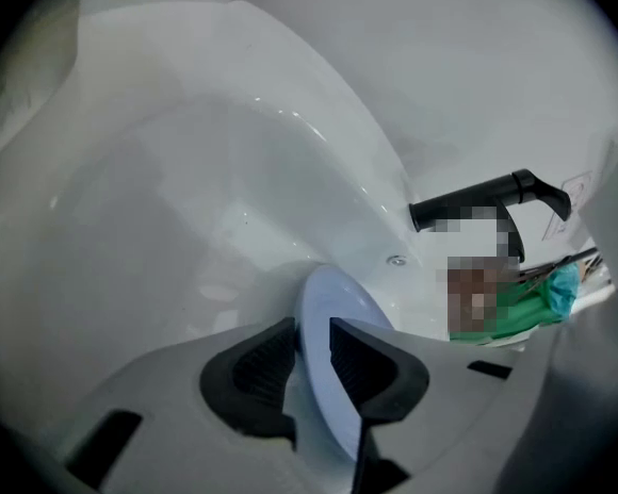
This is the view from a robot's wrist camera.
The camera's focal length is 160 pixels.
1. Say whether the point at x=411, y=177 is located less than 200 mm from the camera that shot this. Write 1 for yes and 0 for no.
0
2. Tell me the distance between the camera and the point at x=449, y=198.
168 mm
3. Of the point at x=405, y=256 and the point at x=248, y=226, which lies nearer to the camera?
The point at x=248, y=226
4. Checking: how far is the point at x=458, y=219 from my camera right now?
171 mm
5. Depth to the point at x=276, y=132, please.
95 mm
6. How far from the camera would you say the point at x=440, y=199 is?
177 mm
7. Give the 3D distance separating the point at x=405, y=256 and the point at x=449, y=198.
100 mm
